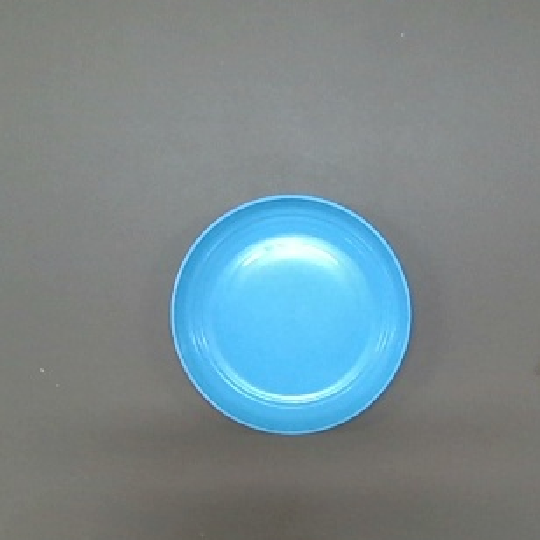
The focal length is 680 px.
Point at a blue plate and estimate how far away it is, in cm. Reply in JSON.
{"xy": [291, 304], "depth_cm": 57.7}
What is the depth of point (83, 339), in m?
0.59
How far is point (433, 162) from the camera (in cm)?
56.8
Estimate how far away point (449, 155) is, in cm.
56.7
